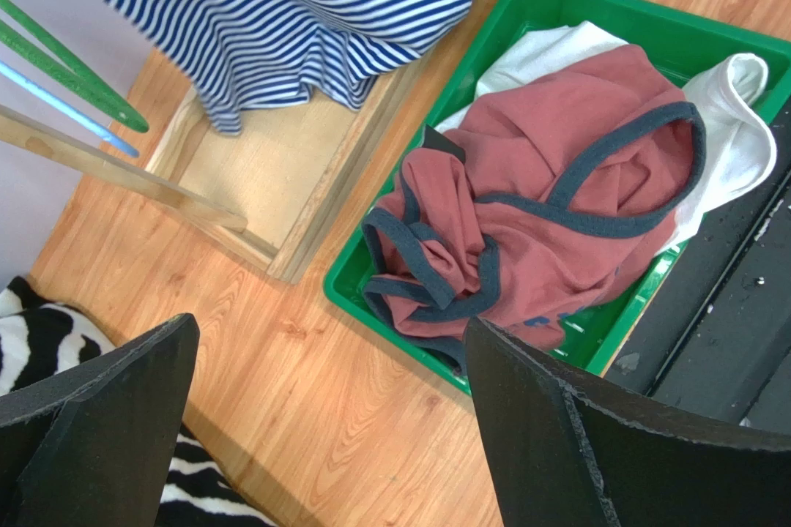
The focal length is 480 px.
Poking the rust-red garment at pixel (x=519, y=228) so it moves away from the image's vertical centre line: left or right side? Left
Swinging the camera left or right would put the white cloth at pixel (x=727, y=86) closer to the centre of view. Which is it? Right
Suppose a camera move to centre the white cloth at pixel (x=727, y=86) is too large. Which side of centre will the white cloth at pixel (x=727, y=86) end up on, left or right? Left
